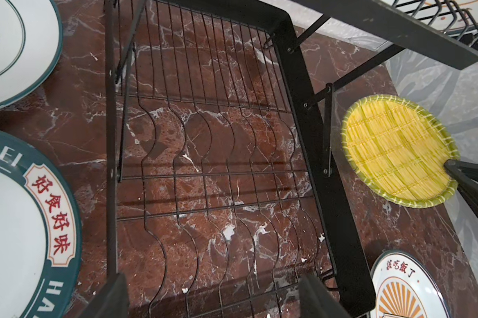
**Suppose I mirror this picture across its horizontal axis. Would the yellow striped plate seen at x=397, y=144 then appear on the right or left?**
right

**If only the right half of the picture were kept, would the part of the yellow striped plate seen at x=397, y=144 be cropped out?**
no

